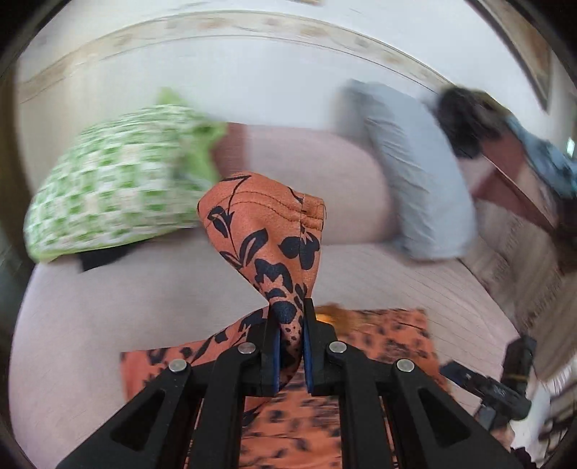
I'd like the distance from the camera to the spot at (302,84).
52.0cm
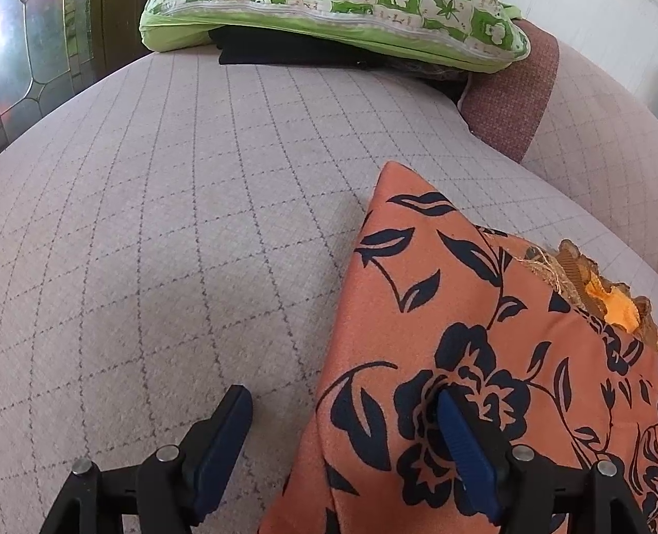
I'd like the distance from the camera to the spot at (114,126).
21.5cm
